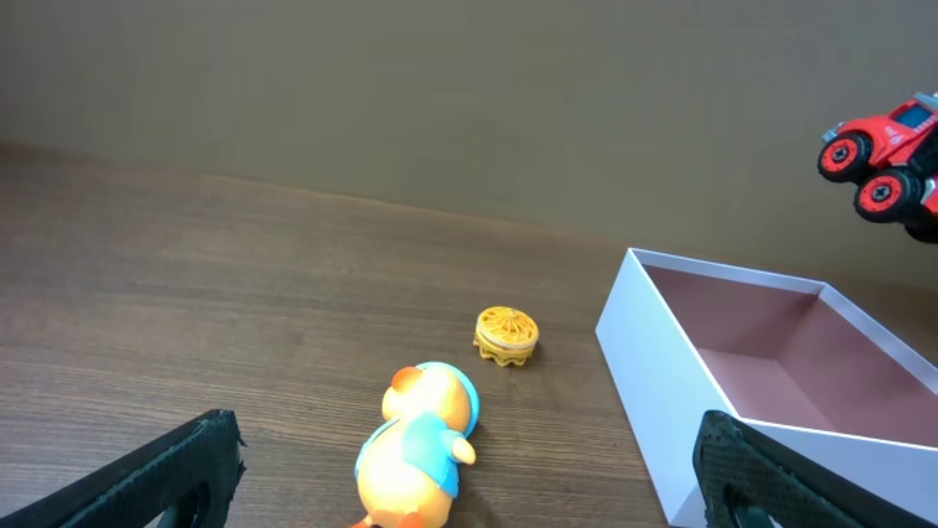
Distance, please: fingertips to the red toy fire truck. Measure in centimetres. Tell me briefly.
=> My estimate: 32.1 cm.
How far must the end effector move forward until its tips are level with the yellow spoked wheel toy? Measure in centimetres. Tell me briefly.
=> 25.2 cm or so.
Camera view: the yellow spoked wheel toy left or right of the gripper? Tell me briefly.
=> I'm going with right.
